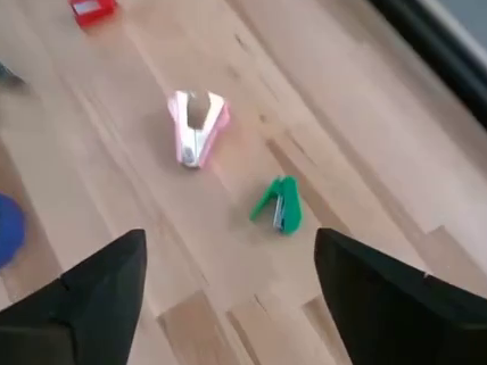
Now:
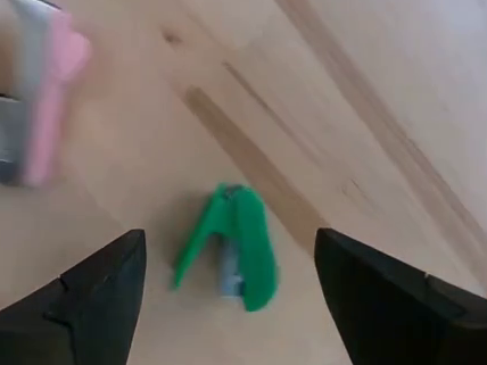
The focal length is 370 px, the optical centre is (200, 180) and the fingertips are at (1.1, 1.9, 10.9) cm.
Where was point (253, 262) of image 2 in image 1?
[289, 208]
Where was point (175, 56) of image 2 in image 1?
[264, 125]
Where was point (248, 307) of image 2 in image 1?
[286, 231]
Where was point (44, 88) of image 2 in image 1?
[213, 129]
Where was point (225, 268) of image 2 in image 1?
[276, 211]
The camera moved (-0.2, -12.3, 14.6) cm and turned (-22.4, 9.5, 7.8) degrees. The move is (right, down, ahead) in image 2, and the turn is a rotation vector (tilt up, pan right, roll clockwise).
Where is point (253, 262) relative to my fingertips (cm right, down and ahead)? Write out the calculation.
Same point in image 1: (289, 208)
Lens distortion: small
With the camera's turn undone = (289, 208) rotated by (22.4, -9.5, -7.8) degrees = (221, 52)
Shift in y = 52 − 262 = -210 px
Pixels from centre = 52 − 180 = -128 px
Depth = (focal length × move down − pixels from centre × move ahead) / shift = (370 × (-12.3) − (-128) × 14.6) / (-210) = (-4551 − (-1868.8)) / (-210) = -2682.2 / (-210) = 12.8 cm
Right of the camera = (x − centre x) × depth / focal length = (253 − 200) × 12.8 / 370 = 1.8 cm
Down from the camera = (y − centre y) × depth / focal length = (262 − 180) × 12.8 / 370 = 2.8 cm
Offset = (right, down, depth) − fingertips = (1.8, 2.8, 12.8) − (1.1, 1.9, 10.9) = (0.7, 0.9, 1.9) cm
Between the fingers? maybe
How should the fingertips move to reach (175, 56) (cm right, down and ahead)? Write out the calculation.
Same point in image 1: (264, 125)
Lens distortion: small
With the camera's turn undone = (264, 125) rotated by (22.4, -9.5, -7.8) degrees = (186, -44)
Shift in y = -44 − 56 = -100 px
Pixels from centre = -44 − 180 = -224 px
Depth = (focal length × move down − pixels from centre × move ahead) / shift = (370 × (-12.3) − (-224) × 14.6) / (-100) = (-4551 − (-3270.4)) / (-100) = -1280.6 / (-100) = 12.8 cm
Right of the camera = (x − centre x) × depth / focal length = (175 − 200) × 12.8 / 370 = -0.9 cm
Down from the camera = (y − centre y) × depth / focal length = (56 − 180) × 12.8 / 370 = -4.3 cm
Offset = (right, down, depth) − fingertips = (-0.9, -4.3, 12.8) − (1.1, 1.9, 10.9) = (-2.0, -6.2, 1.9) cm
Between the fingers? no
